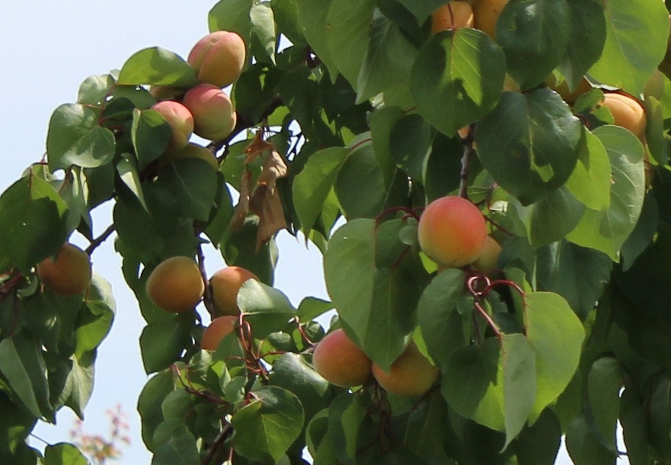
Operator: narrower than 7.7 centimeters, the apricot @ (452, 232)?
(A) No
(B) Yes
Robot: (B) Yes
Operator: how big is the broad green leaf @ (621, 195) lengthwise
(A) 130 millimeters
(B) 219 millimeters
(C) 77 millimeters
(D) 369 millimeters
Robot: (C) 77 millimeters
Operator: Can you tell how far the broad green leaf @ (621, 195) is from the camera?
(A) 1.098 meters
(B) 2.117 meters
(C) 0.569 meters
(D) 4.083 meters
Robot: (A) 1.098 meters
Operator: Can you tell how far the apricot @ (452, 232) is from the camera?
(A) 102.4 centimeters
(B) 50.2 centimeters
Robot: (A) 102.4 centimeters
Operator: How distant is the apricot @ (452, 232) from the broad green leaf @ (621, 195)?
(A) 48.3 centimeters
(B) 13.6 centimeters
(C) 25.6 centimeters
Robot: (B) 13.6 centimeters
